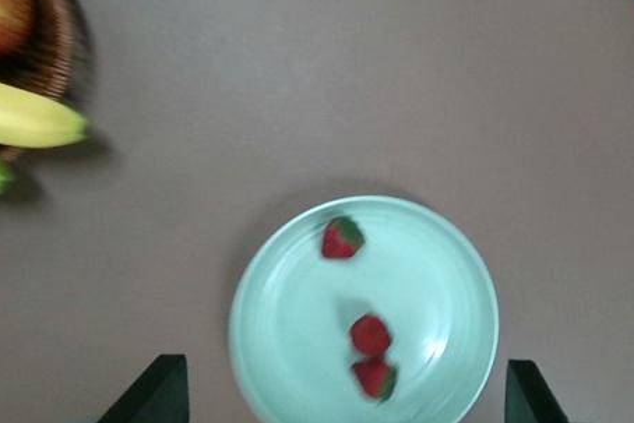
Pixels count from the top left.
Please work out how wide the berry is. (Unit: cm) 2.9
Who's closer to the camera, the banana or the plate? banana
Find the distance between the basket and the camera. (Unit: cm) 37.7
Distance of the banana at pixel x=0, y=109 relative to the berry at pixel x=341, y=239, in cm? 23.3
What depth does the camera see the berry at, in cm? 39.8
